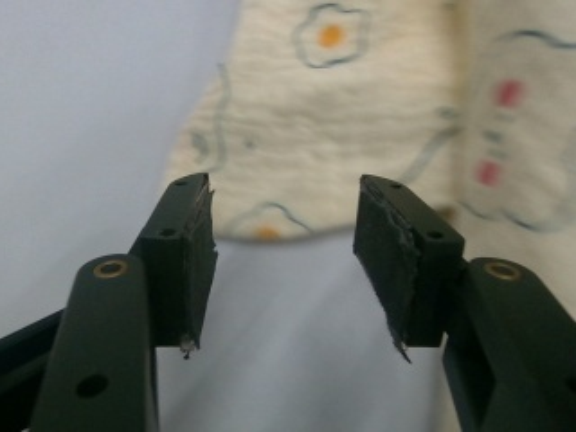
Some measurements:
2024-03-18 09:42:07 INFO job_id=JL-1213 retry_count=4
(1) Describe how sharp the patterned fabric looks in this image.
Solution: The patterned fabric looks soft and somewhat blurry.
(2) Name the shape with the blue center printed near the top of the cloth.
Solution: It's a flower, but its center is orange
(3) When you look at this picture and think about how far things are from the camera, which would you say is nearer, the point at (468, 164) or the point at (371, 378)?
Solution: The point at (371, 378)
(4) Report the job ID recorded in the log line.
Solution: The job ID in the log line is JL-1213.
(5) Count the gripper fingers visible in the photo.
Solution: Two gripper fingers
